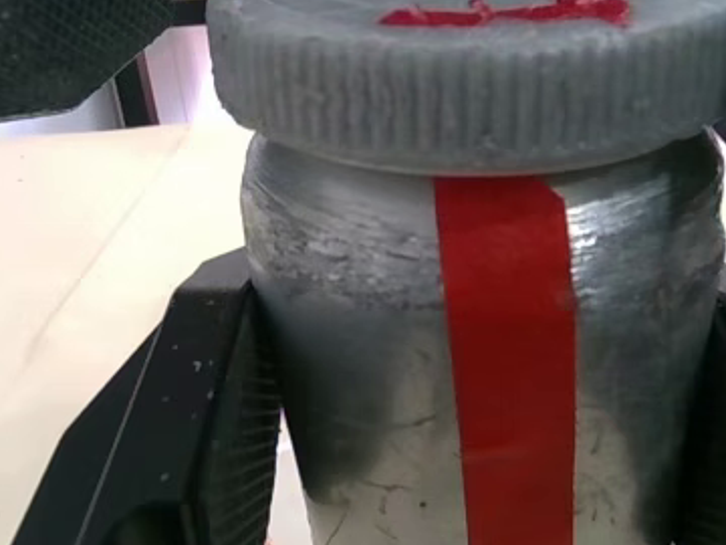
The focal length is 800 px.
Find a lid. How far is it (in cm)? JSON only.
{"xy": [480, 51], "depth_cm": 5.6}
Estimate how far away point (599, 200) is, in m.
0.061
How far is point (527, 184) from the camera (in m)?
0.060
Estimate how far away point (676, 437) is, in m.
0.074
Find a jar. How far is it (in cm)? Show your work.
Pixel: (485, 457)
Opposite edges: (263, 313), (710, 313)
Size in pixels = 710 - 263 = 447 px
Real size ≈ 4.0 cm
Distance from the camera = focal length * real size / size in pixels = 800 * 4.0 / 447 = 7.2 cm
